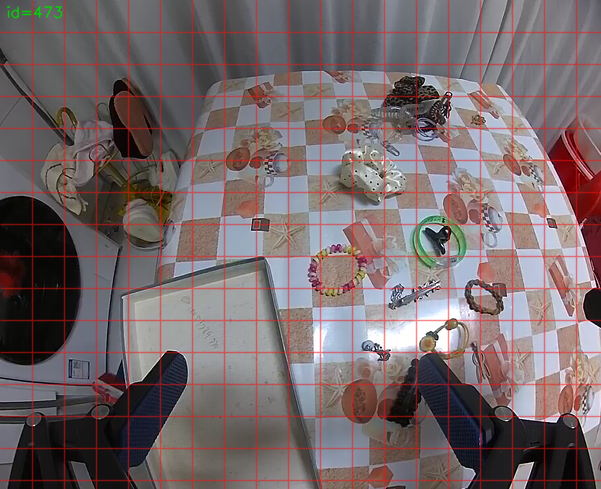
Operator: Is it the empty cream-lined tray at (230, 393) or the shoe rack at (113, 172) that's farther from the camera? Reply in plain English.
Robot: That would be the shoe rack.
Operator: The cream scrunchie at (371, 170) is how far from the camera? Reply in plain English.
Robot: Somewhere near 348mm.
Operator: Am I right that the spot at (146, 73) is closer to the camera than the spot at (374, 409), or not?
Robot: no
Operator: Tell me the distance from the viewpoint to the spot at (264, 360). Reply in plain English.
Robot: About 299mm.
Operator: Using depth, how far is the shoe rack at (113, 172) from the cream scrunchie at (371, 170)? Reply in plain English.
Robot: Just about 919mm.
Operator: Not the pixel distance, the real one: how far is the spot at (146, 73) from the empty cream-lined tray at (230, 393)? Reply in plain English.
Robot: Somewhere around 857mm.
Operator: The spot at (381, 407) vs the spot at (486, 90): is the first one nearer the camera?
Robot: yes
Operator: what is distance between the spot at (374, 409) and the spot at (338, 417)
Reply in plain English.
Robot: I get 45mm.
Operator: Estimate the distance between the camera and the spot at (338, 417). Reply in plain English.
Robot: Roughly 269mm from the viewpoint.
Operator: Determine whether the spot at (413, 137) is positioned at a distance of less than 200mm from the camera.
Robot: no
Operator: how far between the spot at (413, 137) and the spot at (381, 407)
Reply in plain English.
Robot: Estimated: 426mm.
